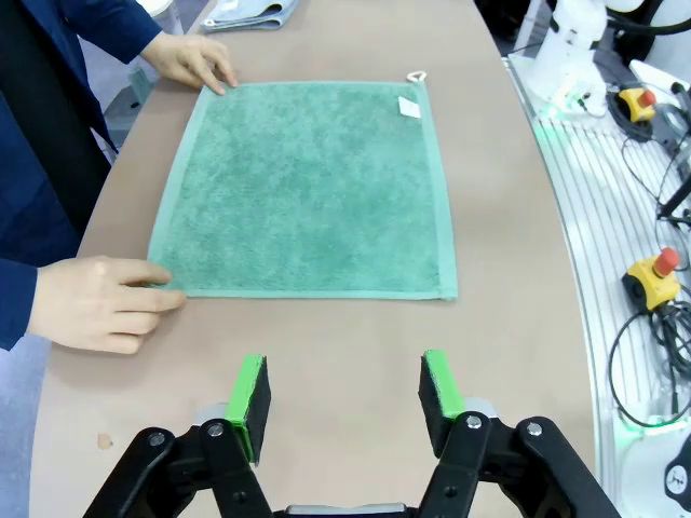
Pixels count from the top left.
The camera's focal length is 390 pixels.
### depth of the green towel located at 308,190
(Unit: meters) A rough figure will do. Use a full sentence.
The distance from the camera to the green towel located at 308,190 is 0.45 m.

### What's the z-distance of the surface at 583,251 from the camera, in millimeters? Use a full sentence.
Measured from the camera, the surface at 583,251 is 576 mm away.

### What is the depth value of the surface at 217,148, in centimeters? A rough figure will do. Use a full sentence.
The estimated depth of the surface at 217,148 from the camera is 48 cm.

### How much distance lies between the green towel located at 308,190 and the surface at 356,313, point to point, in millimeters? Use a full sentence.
The segment joining the green towel located at 308,190 and the surface at 356,313 has a length of 160 mm.

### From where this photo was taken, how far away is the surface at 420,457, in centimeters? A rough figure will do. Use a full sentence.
The surface at 420,457 has a depth from the camera of 32 cm.

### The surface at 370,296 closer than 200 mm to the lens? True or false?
false

